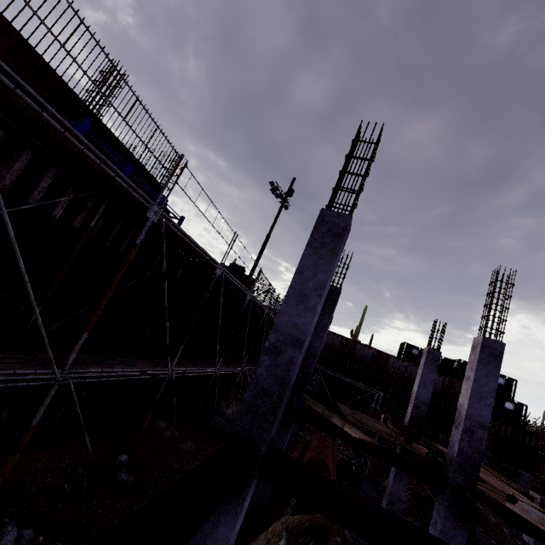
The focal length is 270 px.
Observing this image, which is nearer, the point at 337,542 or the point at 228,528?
the point at 228,528

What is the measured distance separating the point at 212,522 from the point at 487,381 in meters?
8.18

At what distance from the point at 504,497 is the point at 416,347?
32041 millimetres

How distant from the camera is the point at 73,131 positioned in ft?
14.0

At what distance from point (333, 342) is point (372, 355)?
4.86 m

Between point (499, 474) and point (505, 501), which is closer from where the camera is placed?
point (505, 501)

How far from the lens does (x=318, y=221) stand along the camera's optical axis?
509 centimetres

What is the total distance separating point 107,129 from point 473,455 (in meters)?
16.9

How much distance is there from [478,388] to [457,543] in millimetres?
3880

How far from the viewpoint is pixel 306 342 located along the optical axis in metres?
4.60

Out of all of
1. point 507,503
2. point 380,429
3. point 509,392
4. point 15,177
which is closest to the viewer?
point 15,177

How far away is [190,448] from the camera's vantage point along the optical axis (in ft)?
34.8

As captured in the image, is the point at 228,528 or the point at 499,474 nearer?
the point at 228,528

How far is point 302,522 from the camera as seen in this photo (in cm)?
603

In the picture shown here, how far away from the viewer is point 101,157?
15.8 ft

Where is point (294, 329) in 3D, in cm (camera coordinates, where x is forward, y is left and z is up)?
(455, -36, -94)

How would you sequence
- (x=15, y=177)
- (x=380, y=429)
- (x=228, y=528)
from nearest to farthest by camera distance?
(x=228, y=528) < (x=15, y=177) < (x=380, y=429)

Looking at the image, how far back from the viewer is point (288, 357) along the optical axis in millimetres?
4422

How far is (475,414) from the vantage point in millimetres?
7734

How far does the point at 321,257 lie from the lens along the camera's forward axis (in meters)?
4.86

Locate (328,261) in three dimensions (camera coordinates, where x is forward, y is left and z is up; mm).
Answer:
(4809, -984, 203)

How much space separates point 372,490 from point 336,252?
17.4m

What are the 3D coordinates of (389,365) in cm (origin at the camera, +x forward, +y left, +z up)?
(3275, -1407, -1121)
